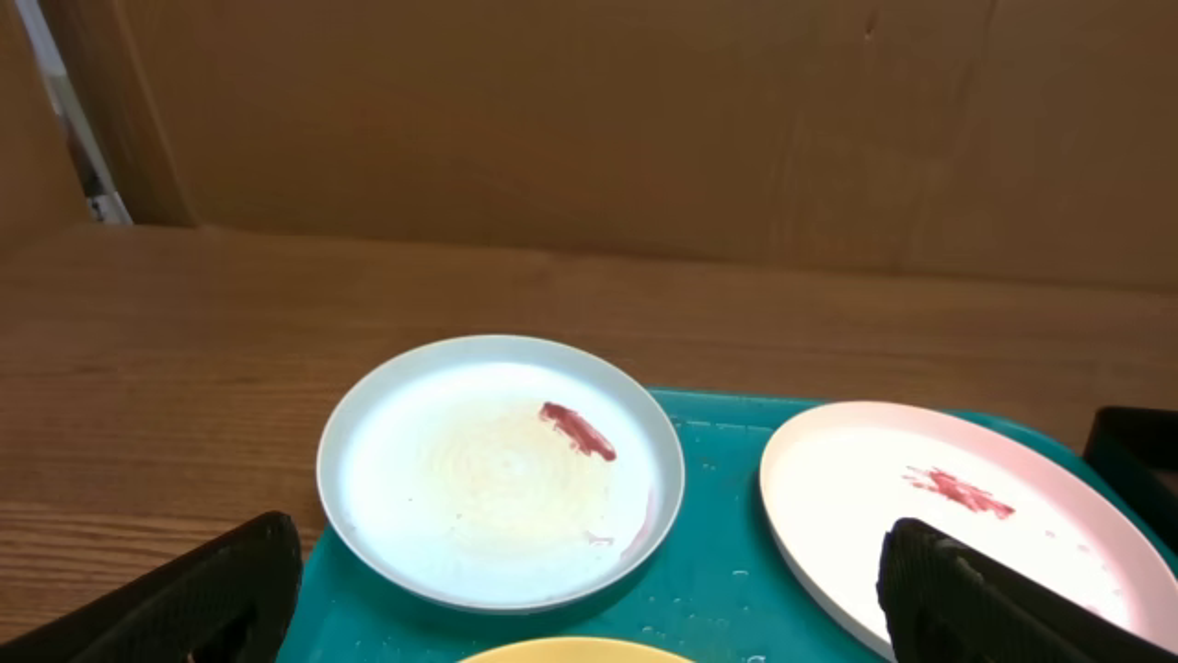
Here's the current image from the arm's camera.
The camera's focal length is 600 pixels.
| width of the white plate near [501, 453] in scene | 0.180 m |
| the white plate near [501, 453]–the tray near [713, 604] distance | 0.133 m |
